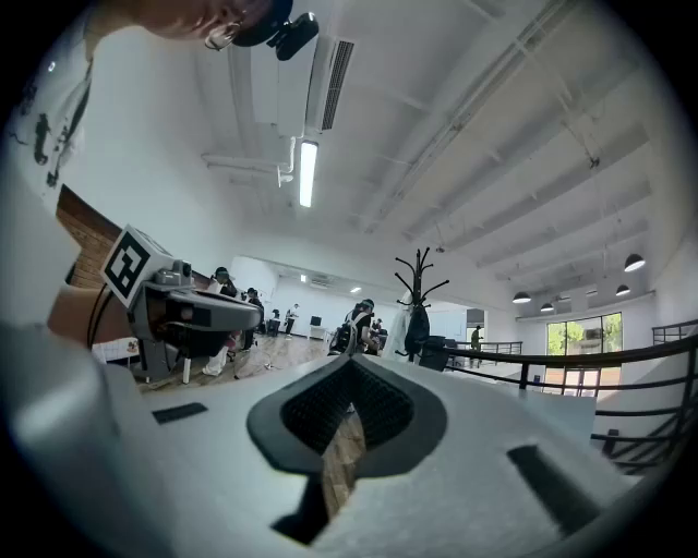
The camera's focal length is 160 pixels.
| depth difference (the point at [448, 320] farther than the point at [313, 240]) (m) | 1.79 |
| the point at [293, 311] distance from viewpoint (m) | 6.25 |
| the point at [371, 214] rearward offset from the point at [219, 210] (m) | 1.06 |
| true distance the point at [284, 245] to the point at [371, 214] (m) | 2.13 |
| sensor-to-point at [443, 142] distance (m) | 1.64 |
| the point at [284, 245] range from camera (m) | 3.68 |
| 3D distance between the point at [443, 142] and the point at [219, 210] (m) | 3.74 |
